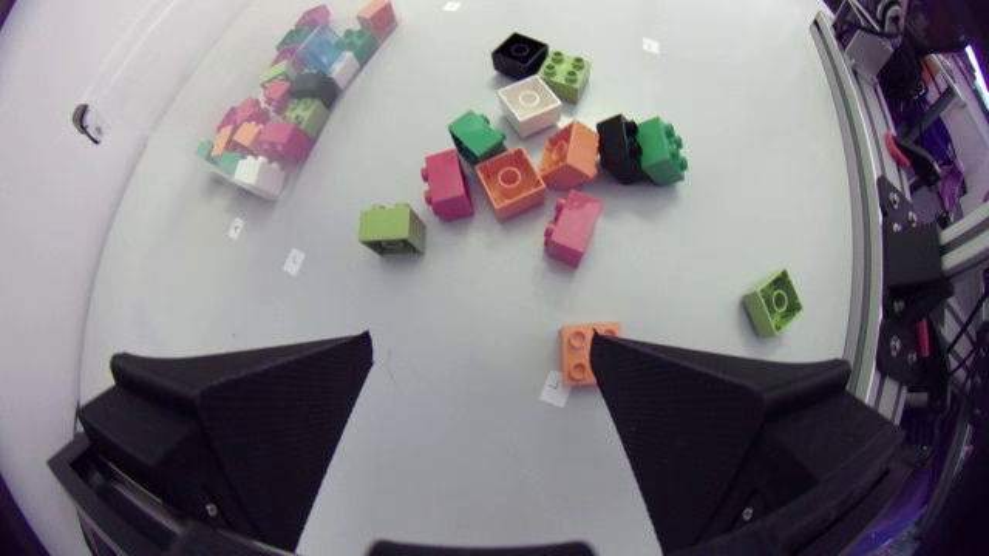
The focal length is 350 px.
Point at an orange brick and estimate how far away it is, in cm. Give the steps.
Position in the image: (513, 186)
Endpoints: (485, 194), (534, 172)
Apparent size = √((534 - 485)² + (194 - 172)²) = 54 px
Physical size ≈ 3.3 cm
Depth = focal length · physical size / apparent size = 350 · 3.3 / 54 = 21.4 cm
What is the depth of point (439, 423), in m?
0.187
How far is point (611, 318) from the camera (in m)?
0.189
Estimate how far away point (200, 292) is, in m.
0.244
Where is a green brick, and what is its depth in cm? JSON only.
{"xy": [774, 308], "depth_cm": 15.2}
